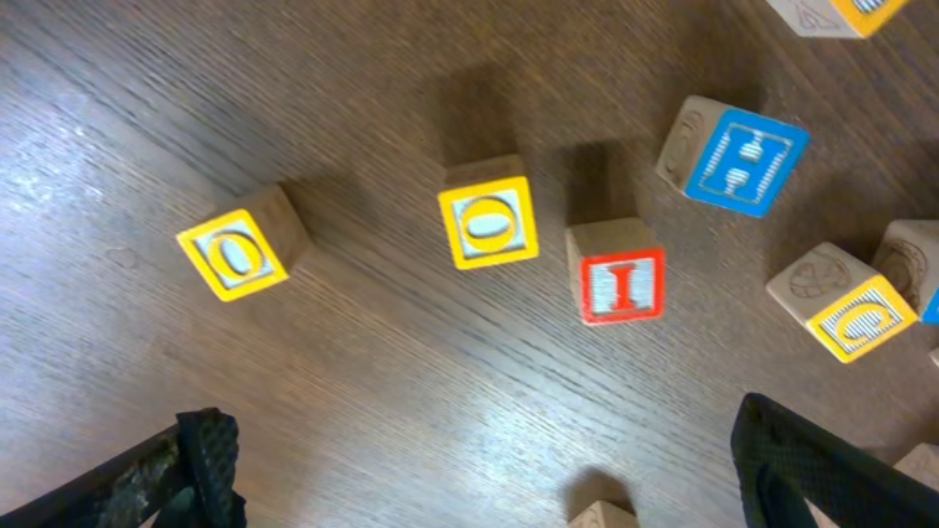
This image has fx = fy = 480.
measured depth of the yellow cube @ (x=245, y=247):
16.8cm
the yellow cube @ (x=245, y=247) measured width:
4.0cm
